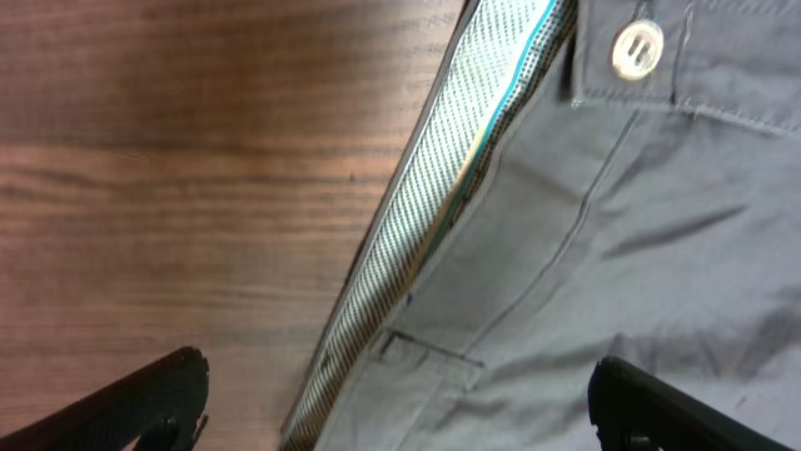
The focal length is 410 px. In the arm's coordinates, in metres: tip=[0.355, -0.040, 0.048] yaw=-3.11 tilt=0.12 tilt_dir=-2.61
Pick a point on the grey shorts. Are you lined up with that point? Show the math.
Grey shorts: pixel (618, 252)
Where the gripper would land: (383, 261)
Error right in the picture ≈ 0.080 m
Error up in the picture ≈ 0.006 m
Picture right, in the arm's axes = (cos(yaw), sin(yaw)) = (cos(-3.11), sin(-3.11)) = (-1.000, -0.032)
Picture up, in the arm's axes = (-sin(yaw), cos(yaw)) = (0.032, -1.000)
Move = error right × picture right + error up × picture up = 0.080 × (-1.000, -0.032) + 0.006 × (0.032, -1.000) = (-0.080, -0.009) m
Target = tip + move = (0.355, -0.040) + (-0.080, -0.009) = (0.275, -0.049) m
Distance to move = √((-0.080)² + (-0.009)²) = 0.081 m
Lined up (within 0.02 m)? 0.081 ≥ 0.02, so no
